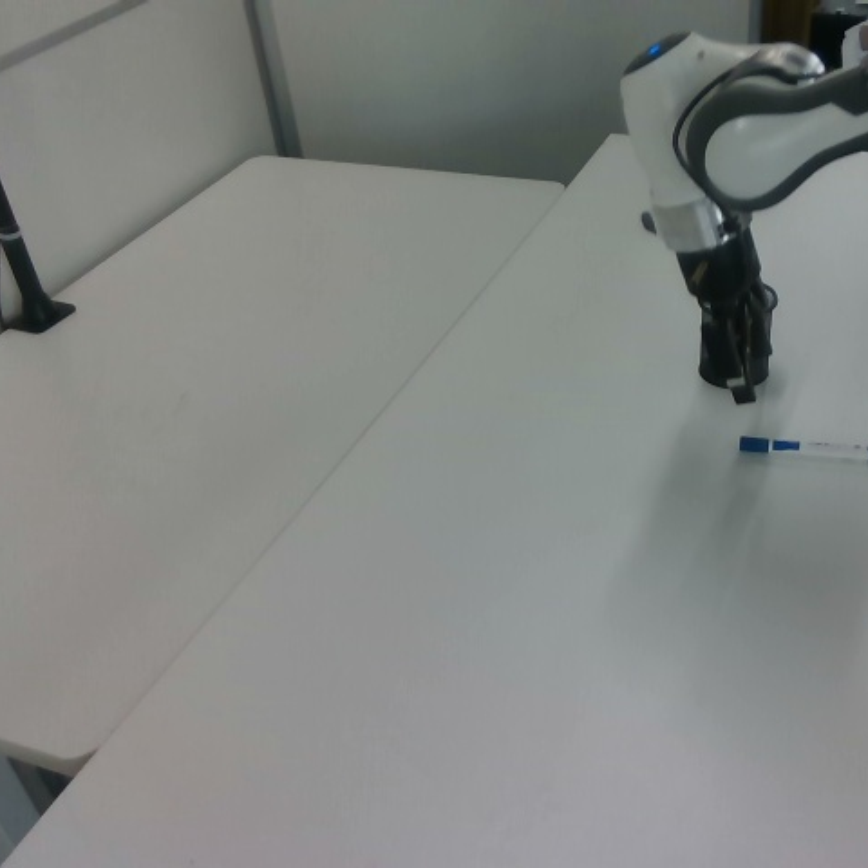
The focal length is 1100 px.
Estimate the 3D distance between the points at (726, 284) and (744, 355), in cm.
7.4
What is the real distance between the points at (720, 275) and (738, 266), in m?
0.019
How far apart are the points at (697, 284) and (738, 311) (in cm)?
5.2
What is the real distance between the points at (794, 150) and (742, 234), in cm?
18.9
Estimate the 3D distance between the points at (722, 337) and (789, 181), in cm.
19.6
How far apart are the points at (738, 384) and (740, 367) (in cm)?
3.0
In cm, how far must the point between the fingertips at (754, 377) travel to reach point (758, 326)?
5.6
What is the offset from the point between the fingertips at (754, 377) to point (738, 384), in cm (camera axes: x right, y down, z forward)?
-2.7, 1.0, -5.5
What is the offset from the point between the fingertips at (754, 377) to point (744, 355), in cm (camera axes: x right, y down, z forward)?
-2.3, -1.8, -6.3
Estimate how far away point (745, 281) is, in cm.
105.9
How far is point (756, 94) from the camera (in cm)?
87.0
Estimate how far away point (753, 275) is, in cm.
106.3
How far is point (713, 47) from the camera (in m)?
0.966
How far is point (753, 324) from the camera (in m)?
1.162
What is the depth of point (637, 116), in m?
0.988
